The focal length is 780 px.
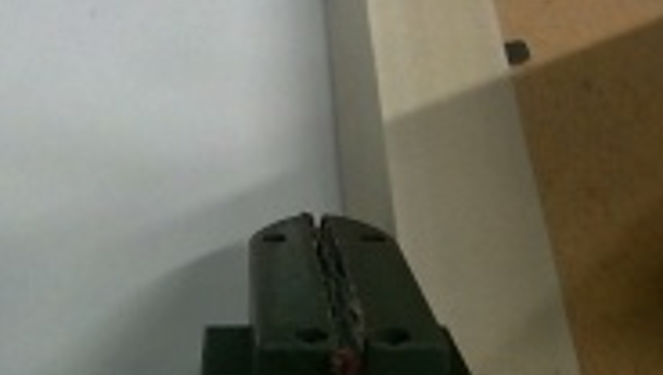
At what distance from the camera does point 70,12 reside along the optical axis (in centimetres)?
13.8

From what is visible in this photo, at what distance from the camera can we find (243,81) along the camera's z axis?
0.14 meters

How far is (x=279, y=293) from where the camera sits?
0.289ft

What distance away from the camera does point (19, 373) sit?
103mm

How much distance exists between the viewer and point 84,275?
0.11 m

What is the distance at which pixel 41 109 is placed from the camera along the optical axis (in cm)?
12.6

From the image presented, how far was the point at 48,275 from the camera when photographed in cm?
11.2

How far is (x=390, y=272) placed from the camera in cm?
9.2
